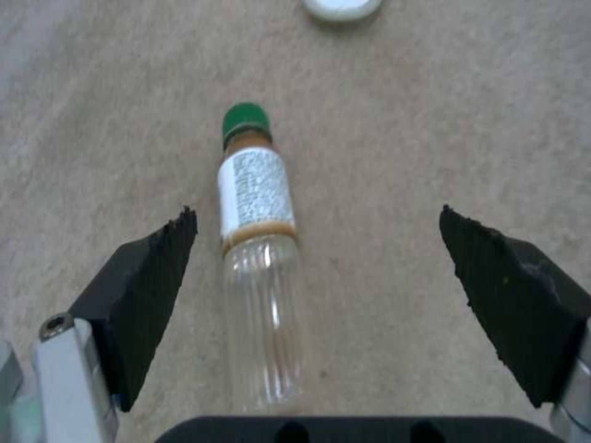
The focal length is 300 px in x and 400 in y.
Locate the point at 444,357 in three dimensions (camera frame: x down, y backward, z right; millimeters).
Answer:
(67, -196, 97)

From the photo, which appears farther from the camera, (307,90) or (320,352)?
(307,90)

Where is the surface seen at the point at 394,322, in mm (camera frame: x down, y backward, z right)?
(52, -207, 68)

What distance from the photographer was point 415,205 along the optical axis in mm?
233

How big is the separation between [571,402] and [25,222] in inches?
15.16

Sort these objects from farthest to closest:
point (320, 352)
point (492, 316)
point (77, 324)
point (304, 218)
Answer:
1. point (304, 218)
2. point (320, 352)
3. point (492, 316)
4. point (77, 324)

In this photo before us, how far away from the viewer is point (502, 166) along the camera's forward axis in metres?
0.23

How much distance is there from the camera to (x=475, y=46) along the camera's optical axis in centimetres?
27.6

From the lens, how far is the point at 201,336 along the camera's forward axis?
0.22m

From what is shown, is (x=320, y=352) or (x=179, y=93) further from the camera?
(x=179, y=93)

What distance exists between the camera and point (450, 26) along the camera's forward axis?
288 millimetres

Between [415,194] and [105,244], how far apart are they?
0.866 ft

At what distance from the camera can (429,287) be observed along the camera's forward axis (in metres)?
0.21

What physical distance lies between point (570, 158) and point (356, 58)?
0.601 ft

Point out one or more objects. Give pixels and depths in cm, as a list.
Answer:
- bottle (258, 246): 19.4 cm

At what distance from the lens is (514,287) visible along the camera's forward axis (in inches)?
3.37

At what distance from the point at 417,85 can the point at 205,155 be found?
0.653 ft

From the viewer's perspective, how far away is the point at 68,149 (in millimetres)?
306
